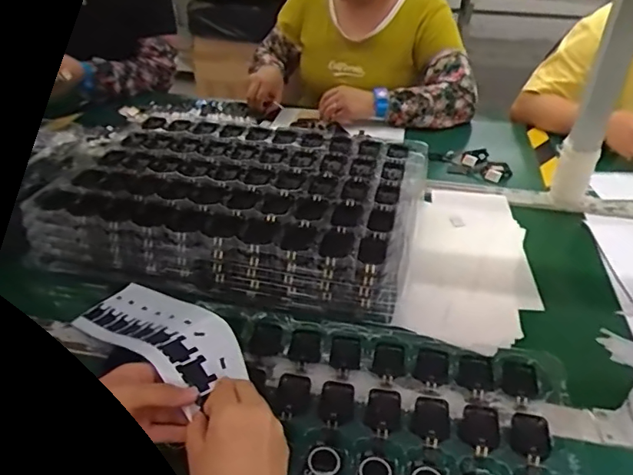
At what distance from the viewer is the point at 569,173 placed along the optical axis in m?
0.81

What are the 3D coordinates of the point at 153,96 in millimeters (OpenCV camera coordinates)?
(-409, -353, 1285)

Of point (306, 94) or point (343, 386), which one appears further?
point (306, 94)

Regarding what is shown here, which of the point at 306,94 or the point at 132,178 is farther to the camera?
the point at 306,94

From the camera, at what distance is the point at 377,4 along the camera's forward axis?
3.560ft

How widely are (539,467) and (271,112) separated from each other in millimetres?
912

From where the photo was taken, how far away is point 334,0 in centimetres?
106.4

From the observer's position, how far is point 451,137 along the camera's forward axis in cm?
111.9

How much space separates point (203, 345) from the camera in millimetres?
484

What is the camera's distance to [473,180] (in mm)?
932

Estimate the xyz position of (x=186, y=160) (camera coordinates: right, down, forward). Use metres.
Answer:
(-0.200, -0.119, 0.787)

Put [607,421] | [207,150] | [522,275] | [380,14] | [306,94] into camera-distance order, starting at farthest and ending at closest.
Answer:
[306,94] > [380,14] > [207,150] > [522,275] > [607,421]

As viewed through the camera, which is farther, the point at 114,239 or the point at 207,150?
the point at 207,150

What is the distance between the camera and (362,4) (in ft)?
3.57

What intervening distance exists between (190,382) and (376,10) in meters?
0.93

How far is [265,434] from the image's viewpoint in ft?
1.22

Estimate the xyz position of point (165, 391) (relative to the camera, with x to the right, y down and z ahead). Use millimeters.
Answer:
(-124, 127, 423)

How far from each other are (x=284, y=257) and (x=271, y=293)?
0.184 ft

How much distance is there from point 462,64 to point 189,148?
0.61m

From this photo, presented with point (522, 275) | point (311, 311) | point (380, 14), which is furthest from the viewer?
point (380, 14)

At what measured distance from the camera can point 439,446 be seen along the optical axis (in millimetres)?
474

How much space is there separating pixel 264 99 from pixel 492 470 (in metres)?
0.89

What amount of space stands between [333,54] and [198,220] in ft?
2.10
